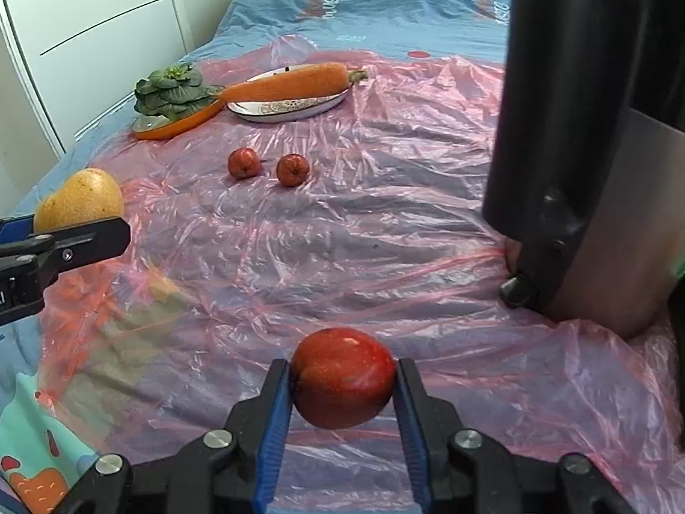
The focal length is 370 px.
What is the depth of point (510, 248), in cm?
25.9
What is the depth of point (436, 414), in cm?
9.0
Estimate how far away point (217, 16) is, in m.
1.315
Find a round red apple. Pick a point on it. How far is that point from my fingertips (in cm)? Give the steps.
Where the fingertips would meet: pixel (344, 374), depth: about 12.9 cm
Round red apple: pixel (342, 378), depth: about 10.4 cm
Ahead = object depth - fingertip depth = 10.4 - 12.9 = -2.5 cm
Right of the fingertips: about -0.1 cm
Down from the fingertips: about -0.6 cm
Distance = sqrt(ahead^2 + right^2 + down^2) = sqrt((-2.5)^2 + (-0.1)^2 + (-0.6)^2) = 2.6 cm
